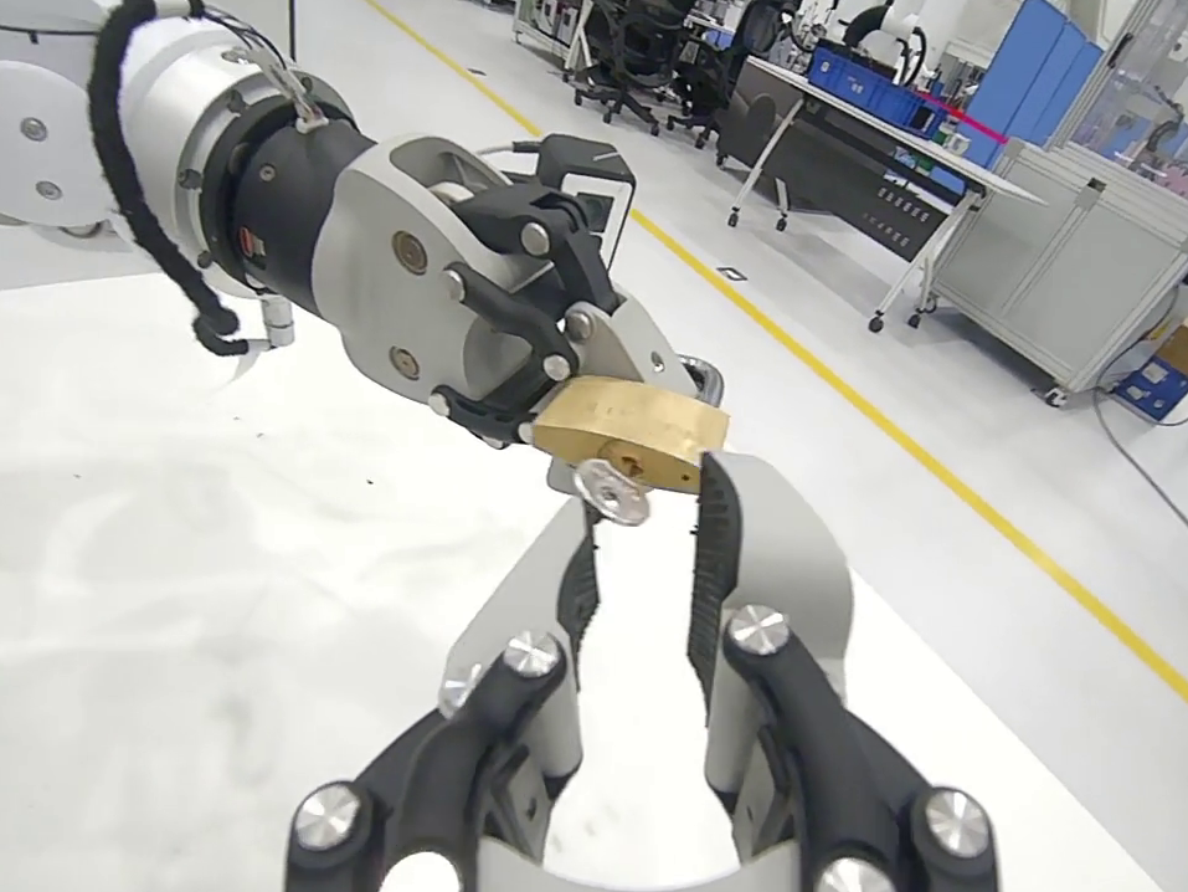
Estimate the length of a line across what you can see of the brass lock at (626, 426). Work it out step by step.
Physical size ≈ 2.3 cm
Edge pixels: (614, 468), (640, 383)
Size in pixels = √((640 − 614)² + (468 − 383)²) = 89 px
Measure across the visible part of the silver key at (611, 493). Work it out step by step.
Physical size ≈ 2.3 cm
Edge pixels: (575, 468), (647, 518)
Size in pixels = √((647 − 575)² + (518 − 468)²) = 88 px
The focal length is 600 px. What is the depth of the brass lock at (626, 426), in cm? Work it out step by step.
Depth = focal length × physical size ÷ size in pixels = 600 × 2.3 ÷ 89 = 15.5 cm
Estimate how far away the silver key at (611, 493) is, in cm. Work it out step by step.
Depth = focal length × physical size ÷ size in pixels = 600 × 2.3 ÷ 88 = 15.7 cm
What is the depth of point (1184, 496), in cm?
231.4
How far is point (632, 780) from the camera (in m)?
0.304
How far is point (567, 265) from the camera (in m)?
0.153
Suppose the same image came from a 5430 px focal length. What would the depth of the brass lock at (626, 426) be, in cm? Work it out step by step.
Depth = focal length × physical size ÷ size in pixels = 5430 × 2.3 ÷ 89 = 140.3 cm
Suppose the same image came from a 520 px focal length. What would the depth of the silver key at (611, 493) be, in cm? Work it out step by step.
Depth = focal length × physical size ÷ size in pixels = 520 × 2.3 ÷ 88 = 13.6 cm
